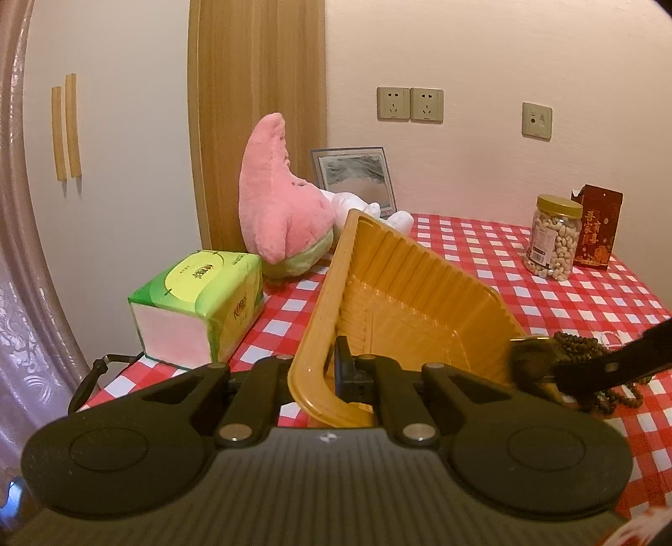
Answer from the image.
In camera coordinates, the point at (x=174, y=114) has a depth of 34.9 centimeters.
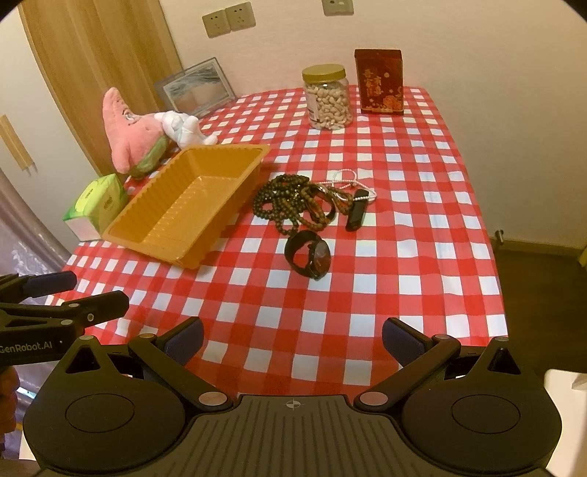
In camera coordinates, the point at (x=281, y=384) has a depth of 26.3 centimeters.
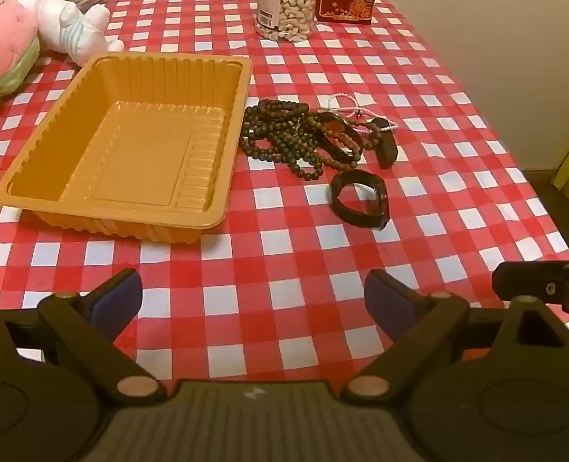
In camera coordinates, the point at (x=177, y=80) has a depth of 45.4 centimeters.
